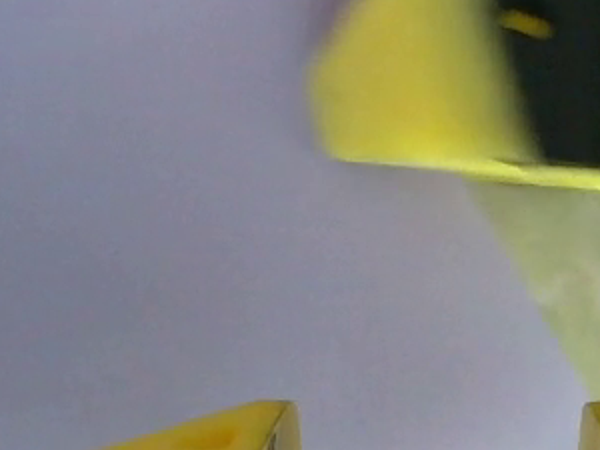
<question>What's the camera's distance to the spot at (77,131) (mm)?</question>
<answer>132 millimeters</answer>
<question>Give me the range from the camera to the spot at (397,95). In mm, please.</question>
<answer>109 millimeters</answer>
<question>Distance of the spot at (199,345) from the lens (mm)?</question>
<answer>137 millimeters</answer>
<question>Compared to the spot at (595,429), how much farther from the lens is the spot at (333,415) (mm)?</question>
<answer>60 millimeters</answer>
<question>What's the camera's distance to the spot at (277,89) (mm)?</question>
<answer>143 millimeters</answer>
